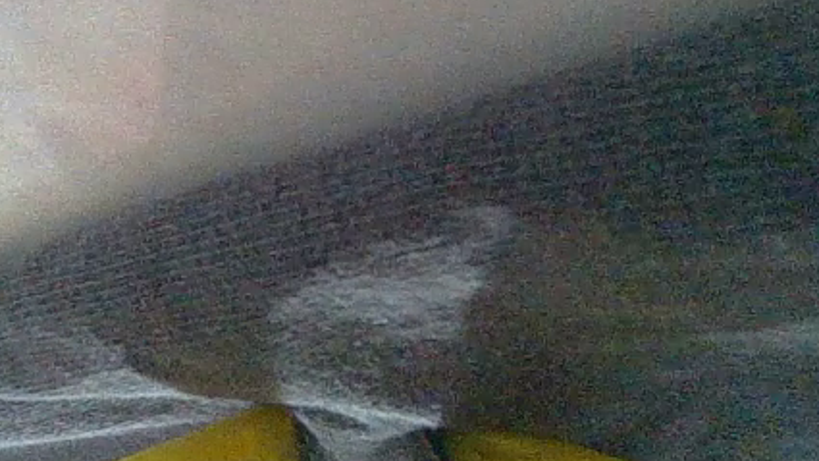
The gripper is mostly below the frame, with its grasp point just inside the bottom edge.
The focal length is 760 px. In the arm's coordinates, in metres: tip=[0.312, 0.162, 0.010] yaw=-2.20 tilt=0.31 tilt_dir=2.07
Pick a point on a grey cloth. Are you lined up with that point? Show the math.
Grey cloth: at (382, 290)
Spot straight below the gripper: (365, 442)
Gap right in the picture ~ 0.002 m
Gap up in the picture ~ 0.033 m
Picture right, in the arm's axes = (cos(yaw), sin(yaw)) = (cos(-2.20), sin(-2.20)) = (-0.589, -0.808)
Picture up, in the arm's axes = (-sin(yaw), cos(yaw)) = (0.808, -0.589)
Move = gap right * picture right + gap up * picture up = 0.002 * (-0.589, -0.808) + 0.033 * (0.808, -0.589) = (0.025, -0.021) m
Goal = tip + move = (0.312, 0.162) + (0.025, -0.021) = (0.337, 0.141) m
Distance to move = sqrt(0.025**2 + (-0.021)**2) = 0.033 m
Lined up (within 0.02 m)? 0.033 >= 0.02, so no
